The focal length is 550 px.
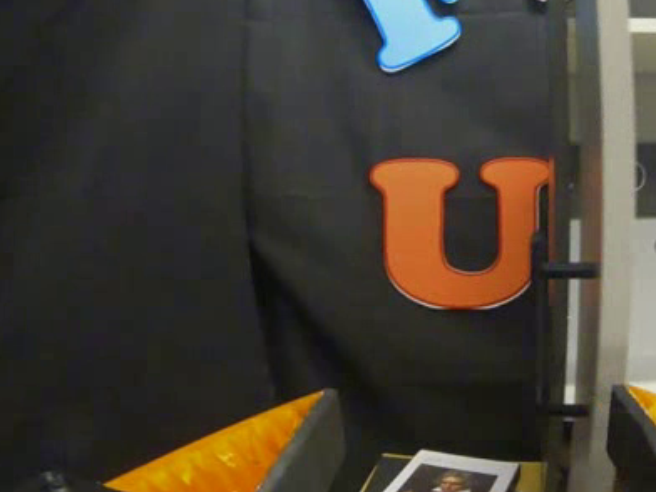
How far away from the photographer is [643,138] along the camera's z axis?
2.034ft

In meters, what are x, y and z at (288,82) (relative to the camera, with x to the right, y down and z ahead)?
(-0.082, -0.328, 0.934)

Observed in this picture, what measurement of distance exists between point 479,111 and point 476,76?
0.072 metres

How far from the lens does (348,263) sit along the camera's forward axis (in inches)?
38.09

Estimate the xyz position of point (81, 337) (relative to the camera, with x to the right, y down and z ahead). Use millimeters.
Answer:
(-364, 156, 713)

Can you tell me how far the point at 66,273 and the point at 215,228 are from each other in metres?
0.290

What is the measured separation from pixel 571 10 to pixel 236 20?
0.674 m

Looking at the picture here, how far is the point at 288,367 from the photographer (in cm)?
103.7

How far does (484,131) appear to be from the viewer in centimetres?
86.5

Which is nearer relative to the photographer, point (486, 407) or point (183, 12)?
point (183, 12)

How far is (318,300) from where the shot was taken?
99.1 cm

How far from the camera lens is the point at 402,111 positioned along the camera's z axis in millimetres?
906

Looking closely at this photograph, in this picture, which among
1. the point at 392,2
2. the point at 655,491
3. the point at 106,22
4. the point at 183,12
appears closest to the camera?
the point at 655,491

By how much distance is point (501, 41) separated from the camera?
32.64 inches

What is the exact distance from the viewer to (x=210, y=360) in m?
0.902

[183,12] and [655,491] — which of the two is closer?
[655,491]

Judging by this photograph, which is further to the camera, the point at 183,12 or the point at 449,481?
the point at 183,12

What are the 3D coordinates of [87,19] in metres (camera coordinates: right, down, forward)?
(-0.374, -0.339, 0.662)

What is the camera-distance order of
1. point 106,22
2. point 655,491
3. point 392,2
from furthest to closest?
1. point 392,2
2. point 106,22
3. point 655,491

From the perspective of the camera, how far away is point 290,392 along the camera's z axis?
3.424ft

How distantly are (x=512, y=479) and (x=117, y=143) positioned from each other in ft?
2.587

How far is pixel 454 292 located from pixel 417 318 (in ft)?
0.292

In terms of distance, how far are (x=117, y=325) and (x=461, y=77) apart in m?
0.730
